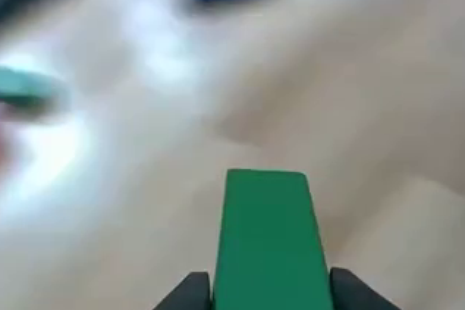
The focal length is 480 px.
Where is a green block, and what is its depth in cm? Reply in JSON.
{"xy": [276, 276], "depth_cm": 9.8}
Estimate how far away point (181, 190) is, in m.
0.27
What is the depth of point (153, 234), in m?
0.26
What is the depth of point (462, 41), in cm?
31.4
